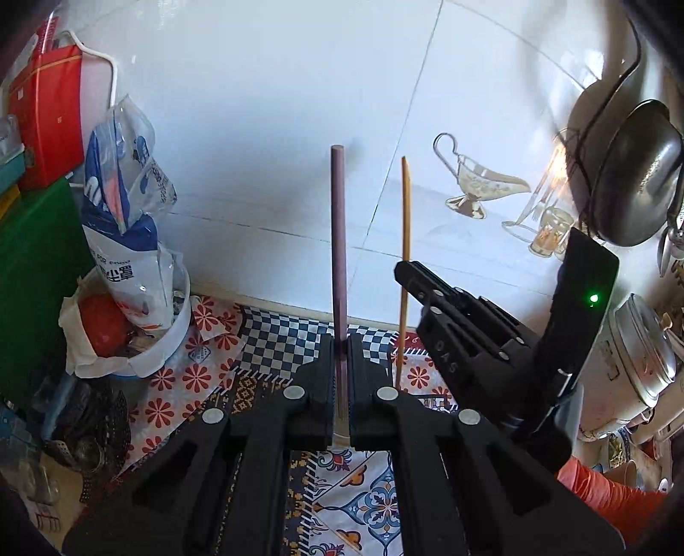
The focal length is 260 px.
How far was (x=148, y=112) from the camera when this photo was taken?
189 mm

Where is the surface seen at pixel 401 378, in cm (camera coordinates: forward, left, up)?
(38.6, -9.3, -16.4)

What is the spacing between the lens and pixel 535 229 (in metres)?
0.269

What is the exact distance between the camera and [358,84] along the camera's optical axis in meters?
0.187

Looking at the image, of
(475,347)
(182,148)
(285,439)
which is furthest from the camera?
(182,148)

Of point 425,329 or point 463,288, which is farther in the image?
point 463,288

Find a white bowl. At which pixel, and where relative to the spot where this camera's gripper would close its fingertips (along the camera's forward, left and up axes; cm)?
(180,325), offset (14.0, 19.7, -2.7)

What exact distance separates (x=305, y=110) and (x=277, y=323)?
305mm

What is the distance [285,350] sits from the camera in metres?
0.378

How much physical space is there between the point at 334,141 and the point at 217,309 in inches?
11.95

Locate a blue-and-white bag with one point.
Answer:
(124, 240)

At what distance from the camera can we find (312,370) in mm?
92

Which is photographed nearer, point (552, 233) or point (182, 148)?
point (182, 148)

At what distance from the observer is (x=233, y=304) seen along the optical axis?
38.0cm

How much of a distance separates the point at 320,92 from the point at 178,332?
306 mm

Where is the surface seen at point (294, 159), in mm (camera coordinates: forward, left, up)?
(240, 48, 115)

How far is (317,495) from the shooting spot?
0.234 meters

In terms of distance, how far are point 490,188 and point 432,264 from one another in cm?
12.2

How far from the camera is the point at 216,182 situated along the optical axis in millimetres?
257

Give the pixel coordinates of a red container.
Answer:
[47, 116]

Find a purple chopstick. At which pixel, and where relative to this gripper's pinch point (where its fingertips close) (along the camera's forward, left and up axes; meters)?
(339,240), offset (0.005, 0.002, 0.053)

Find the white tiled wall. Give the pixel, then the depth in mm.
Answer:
(265, 128), 218 mm

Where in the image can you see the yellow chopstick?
[405,223]
